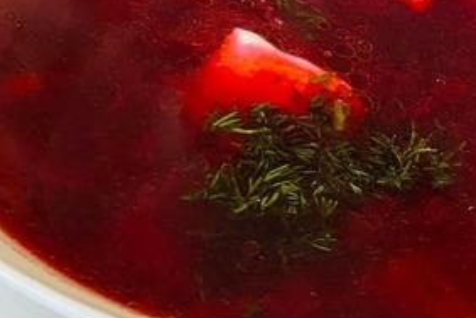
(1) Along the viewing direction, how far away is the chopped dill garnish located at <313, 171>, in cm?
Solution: around 47.3 centimetres
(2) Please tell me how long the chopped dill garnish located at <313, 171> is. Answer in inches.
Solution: around 2.6 inches
